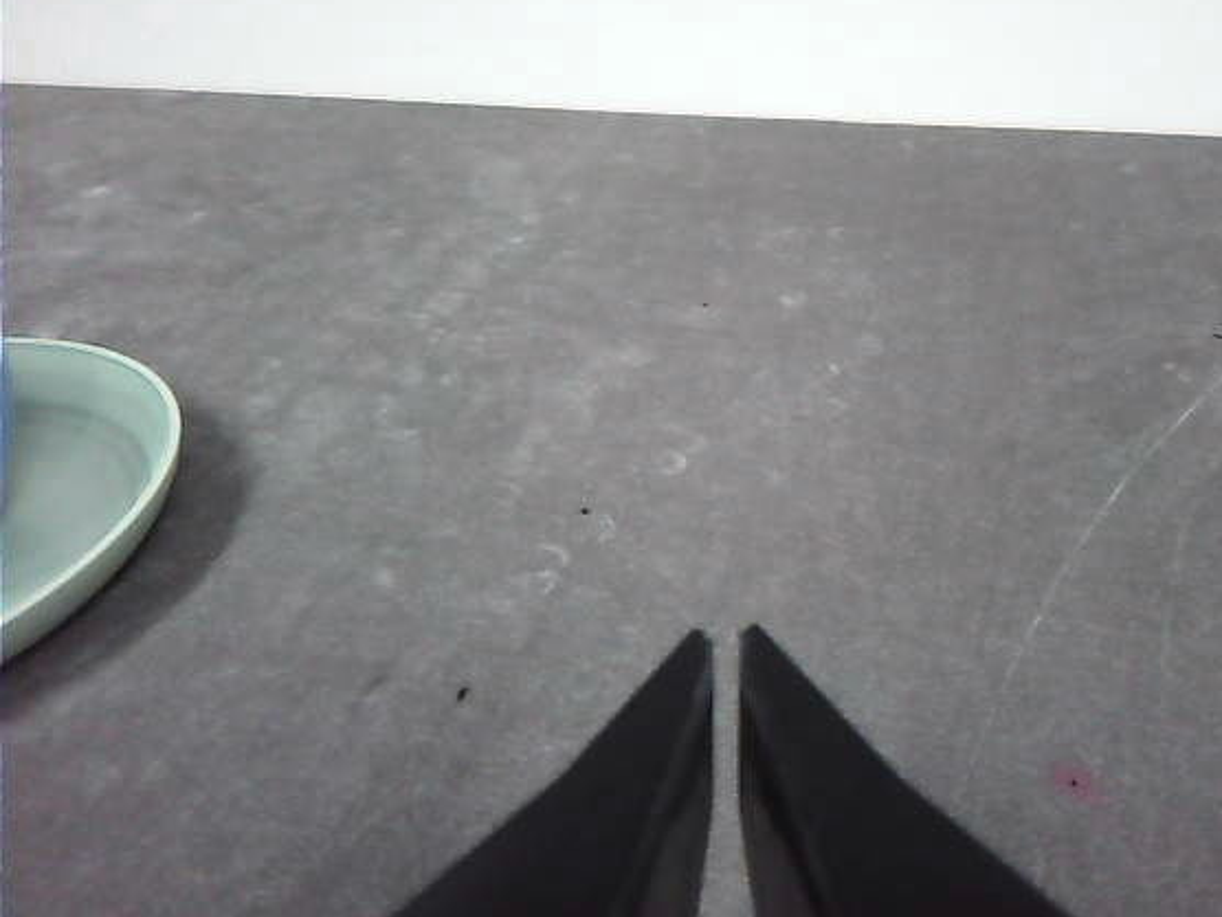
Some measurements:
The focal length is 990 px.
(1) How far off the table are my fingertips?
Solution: 120 mm
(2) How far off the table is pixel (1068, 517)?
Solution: 0 mm
